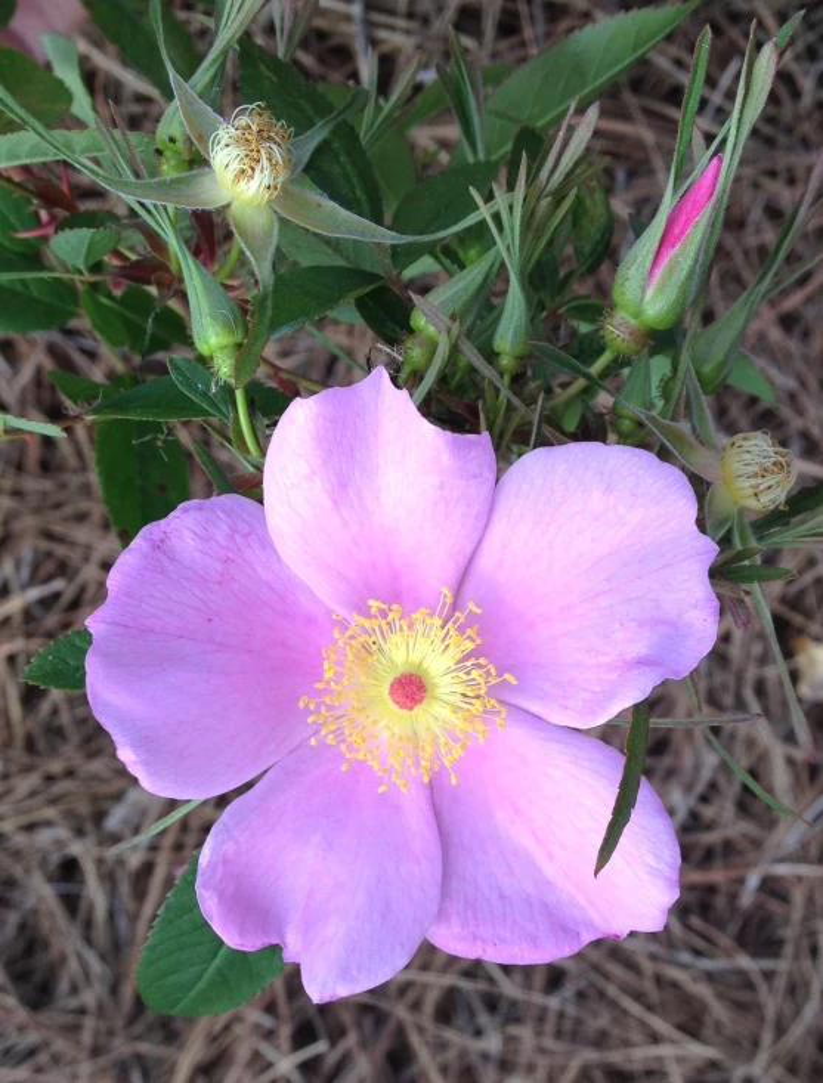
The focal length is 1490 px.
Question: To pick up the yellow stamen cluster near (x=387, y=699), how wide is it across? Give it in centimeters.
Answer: 2.0 cm

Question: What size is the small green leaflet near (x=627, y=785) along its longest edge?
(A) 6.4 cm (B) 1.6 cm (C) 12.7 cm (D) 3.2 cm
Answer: (B)

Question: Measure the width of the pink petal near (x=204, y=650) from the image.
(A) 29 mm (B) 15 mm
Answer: (A)

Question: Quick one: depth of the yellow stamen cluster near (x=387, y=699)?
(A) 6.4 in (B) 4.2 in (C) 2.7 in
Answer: (A)

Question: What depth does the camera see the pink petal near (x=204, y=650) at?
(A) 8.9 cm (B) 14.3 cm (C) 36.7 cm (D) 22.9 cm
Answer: (B)

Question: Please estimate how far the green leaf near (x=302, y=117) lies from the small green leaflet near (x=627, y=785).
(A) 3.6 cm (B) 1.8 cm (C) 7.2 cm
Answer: (C)

